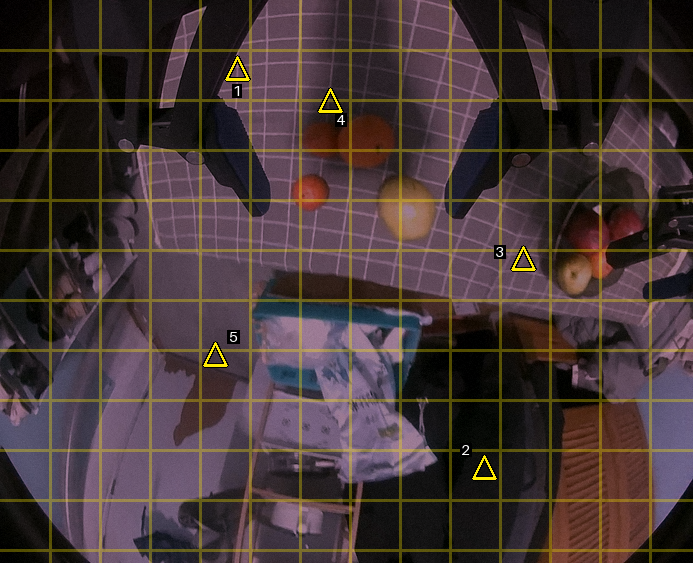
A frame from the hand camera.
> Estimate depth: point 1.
Point 1 sits 22.5 cm from the camera.
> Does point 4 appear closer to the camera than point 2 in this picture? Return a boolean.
true
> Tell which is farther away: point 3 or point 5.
Seen from the camera, of point 3 and point 5 the further one is point 5.
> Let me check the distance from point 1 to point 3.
The straight-line distance between point 1 and point 3 is 48.6 cm.
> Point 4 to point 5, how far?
The vector from point 4 to point 5 has a length of 150.3 cm.
